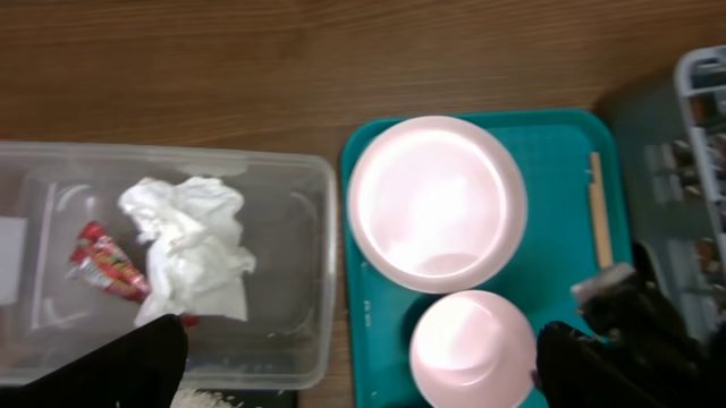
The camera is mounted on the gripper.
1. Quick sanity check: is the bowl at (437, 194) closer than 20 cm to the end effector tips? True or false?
false
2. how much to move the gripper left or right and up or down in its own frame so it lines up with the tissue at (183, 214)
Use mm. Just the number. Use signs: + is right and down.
-164, 82
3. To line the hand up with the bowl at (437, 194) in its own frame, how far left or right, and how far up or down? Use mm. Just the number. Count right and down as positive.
80, 96
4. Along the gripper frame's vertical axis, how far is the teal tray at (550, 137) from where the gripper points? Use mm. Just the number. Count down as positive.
43
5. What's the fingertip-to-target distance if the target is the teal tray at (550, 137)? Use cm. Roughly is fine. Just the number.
40
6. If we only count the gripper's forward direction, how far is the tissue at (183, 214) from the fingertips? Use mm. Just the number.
224
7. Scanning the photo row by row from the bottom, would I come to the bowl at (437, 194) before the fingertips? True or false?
false
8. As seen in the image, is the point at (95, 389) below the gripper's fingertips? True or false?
true
